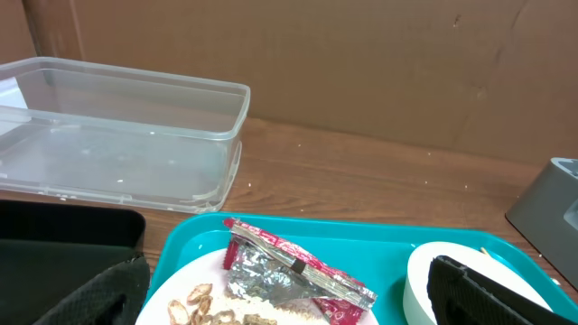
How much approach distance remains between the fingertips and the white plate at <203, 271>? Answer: 12.2 cm
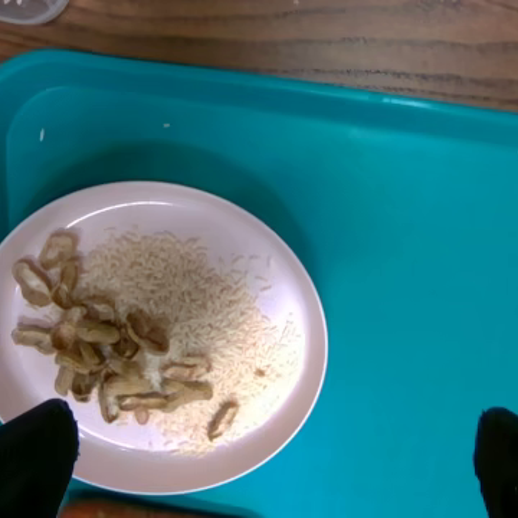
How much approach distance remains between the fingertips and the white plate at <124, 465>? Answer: 12.6 cm
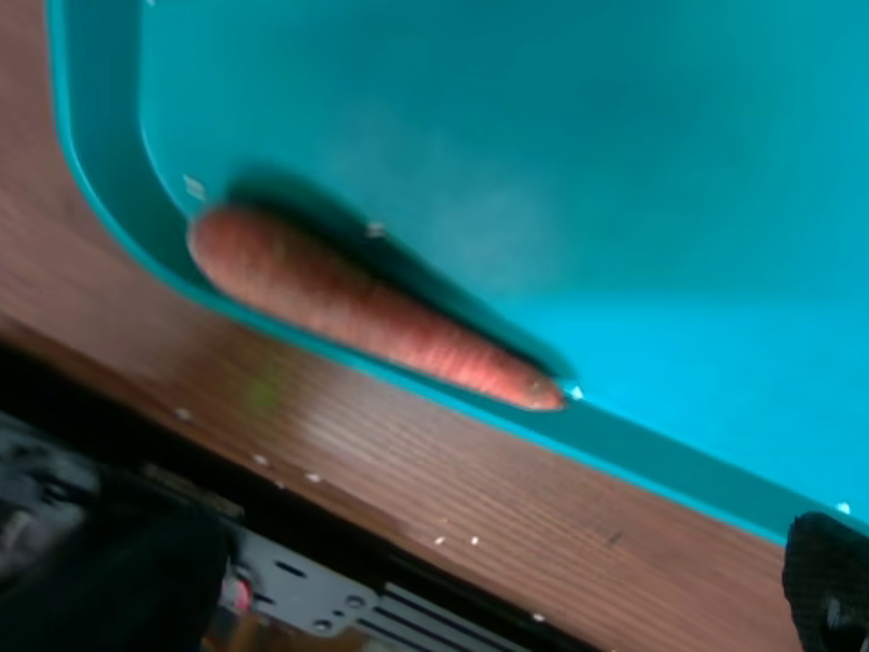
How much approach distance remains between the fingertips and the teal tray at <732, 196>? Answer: 8.7 cm
